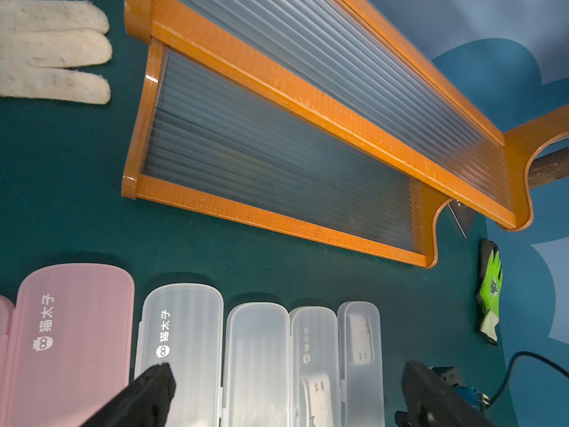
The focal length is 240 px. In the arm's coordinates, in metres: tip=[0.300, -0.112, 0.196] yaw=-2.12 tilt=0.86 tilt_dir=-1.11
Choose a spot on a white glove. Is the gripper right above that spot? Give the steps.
White glove: at (15, 40)
Going straight down, the gripper lands at: (199, 324)
Error right in the picture ~ -0.164 m
Error up in the picture ~ 0.222 m
Picture right, in the arm's axes = (cos(yaw), sin(yaw)) = (cos(-2.12), sin(-2.12)) = (-0.522, -0.853)
Picture up, in the arm's axes = (-sin(yaw), cos(yaw)) = (0.853, -0.522)
Move = error right * picture right + error up * picture up = -0.164 * (-0.522, -0.853) + 0.222 * (0.853, -0.522) = (0.275, 0.024) m
New position = tip + move = (0.300, -0.112) + (0.275, 0.024) = (0.575, -0.088) m
Distance to move = sqrt(0.275**2 + 0.024**2) = 0.276 m
Lined up (within 0.02 m)? 0.276 >= 0.02, so no
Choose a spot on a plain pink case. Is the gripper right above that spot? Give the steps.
Plain pink case: at (65, 378)
Going straight down, the gripper lands at: (199, 324)
Error right in the picture ~ -0.093 m
Error up in the picture ~ -0.031 m
Picture right, in the arm's axes = (cos(yaw), sin(yaw)) = (cos(-2.12), sin(-2.12)) = (-0.522, -0.853)
Picture up, in the arm's axes = (-sin(yaw), cos(yaw)) = (0.853, -0.522)
Move = error right * picture right + error up * picture up = -0.093 * (-0.522, -0.853) + (-0.031) * (0.853, -0.522) = (0.022, 0.096) m
New position = tip + move = (0.300, -0.112) + (0.022, 0.096) = (0.322, -0.016) m
Distance to move = sqrt(0.022**2 + 0.096**2) = 0.098 m
Lined up (within 0.02 m)? 0.098 >= 0.02, so no
